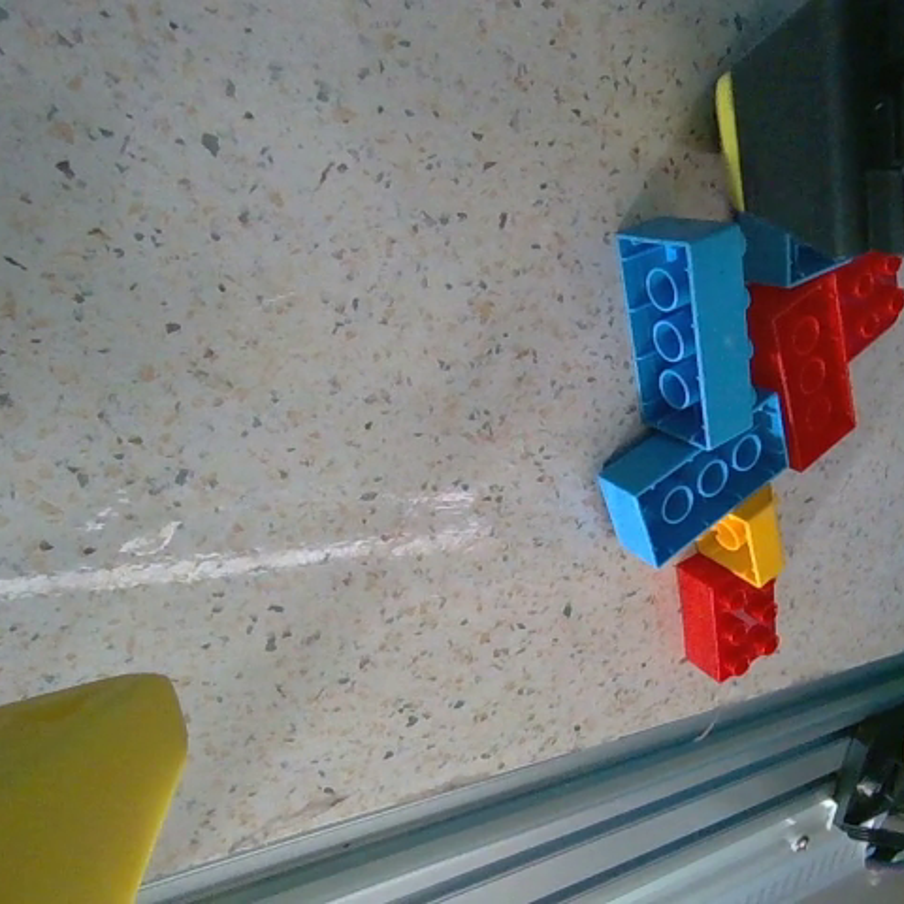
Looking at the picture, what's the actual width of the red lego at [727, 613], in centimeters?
Close to 3.6 cm.
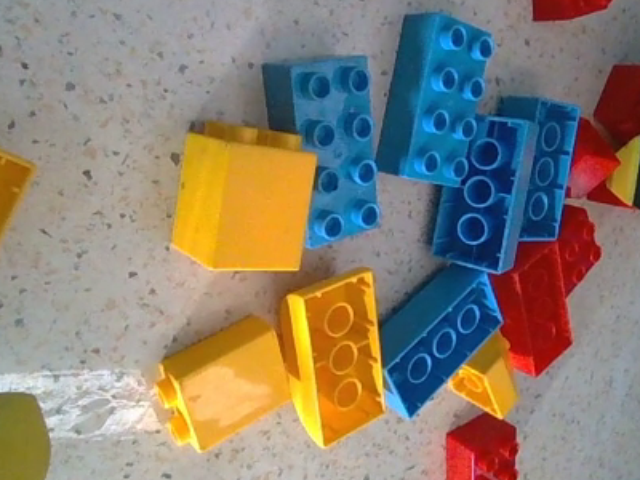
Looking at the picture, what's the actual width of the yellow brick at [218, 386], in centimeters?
Close to 4.1 cm.
